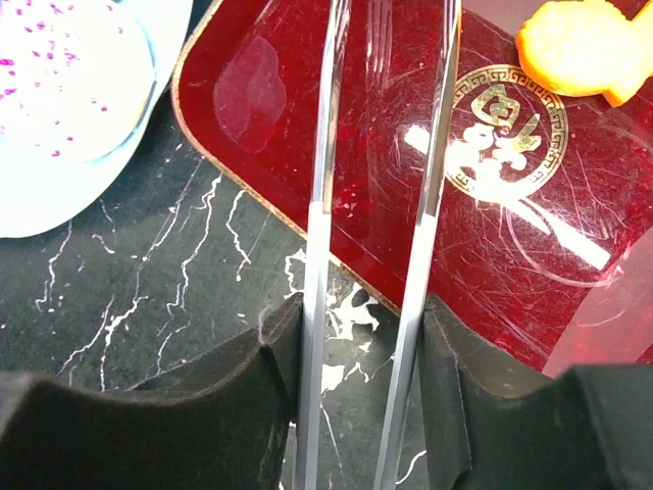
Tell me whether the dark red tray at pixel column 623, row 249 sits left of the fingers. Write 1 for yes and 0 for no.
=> 0
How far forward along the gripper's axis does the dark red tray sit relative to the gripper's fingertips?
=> about 1.3 in
